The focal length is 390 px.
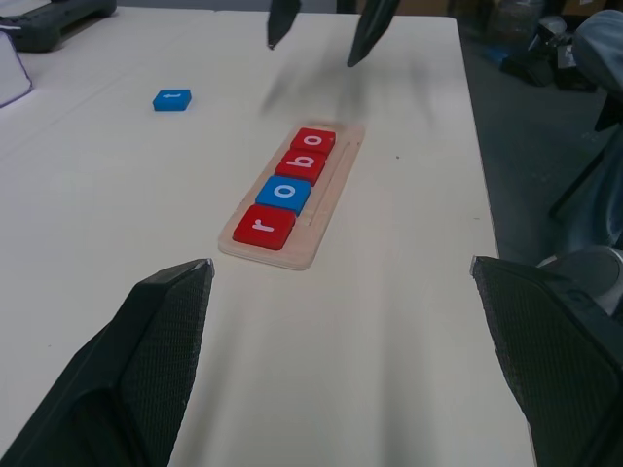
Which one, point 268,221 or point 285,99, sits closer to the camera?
point 268,221

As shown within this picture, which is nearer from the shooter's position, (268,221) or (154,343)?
(154,343)

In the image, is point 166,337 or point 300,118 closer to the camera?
point 166,337

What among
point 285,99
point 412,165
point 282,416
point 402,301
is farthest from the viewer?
point 285,99

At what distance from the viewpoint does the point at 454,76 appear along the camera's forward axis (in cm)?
44.2

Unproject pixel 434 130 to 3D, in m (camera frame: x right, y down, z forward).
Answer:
(0.112, -0.094, 0.357)

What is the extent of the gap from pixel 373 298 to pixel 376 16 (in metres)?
0.195

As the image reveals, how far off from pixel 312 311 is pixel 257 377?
0.047 metres

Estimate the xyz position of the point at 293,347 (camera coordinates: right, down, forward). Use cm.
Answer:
(-1.1, 6.1, 20.0)

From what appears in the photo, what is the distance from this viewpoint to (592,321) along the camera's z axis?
6.4 centimetres

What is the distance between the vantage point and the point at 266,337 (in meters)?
0.204

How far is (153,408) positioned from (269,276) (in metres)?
0.168

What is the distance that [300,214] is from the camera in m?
0.269

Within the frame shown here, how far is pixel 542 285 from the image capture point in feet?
0.243

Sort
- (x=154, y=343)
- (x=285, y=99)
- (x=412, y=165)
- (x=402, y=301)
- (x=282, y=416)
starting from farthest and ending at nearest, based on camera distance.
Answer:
1. (x=285, y=99)
2. (x=412, y=165)
3. (x=402, y=301)
4. (x=282, y=416)
5. (x=154, y=343)

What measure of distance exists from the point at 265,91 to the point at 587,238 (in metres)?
0.914

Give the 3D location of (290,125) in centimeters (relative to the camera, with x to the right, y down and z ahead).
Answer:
(-2.3, -10.2, 36.9)

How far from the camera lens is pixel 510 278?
84 mm

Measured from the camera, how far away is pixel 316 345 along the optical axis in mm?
200

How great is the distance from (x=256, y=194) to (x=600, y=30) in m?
0.991

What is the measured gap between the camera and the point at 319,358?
0.640 feet

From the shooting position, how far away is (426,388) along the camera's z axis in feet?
0.600

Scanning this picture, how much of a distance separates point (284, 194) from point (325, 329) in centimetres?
11.0
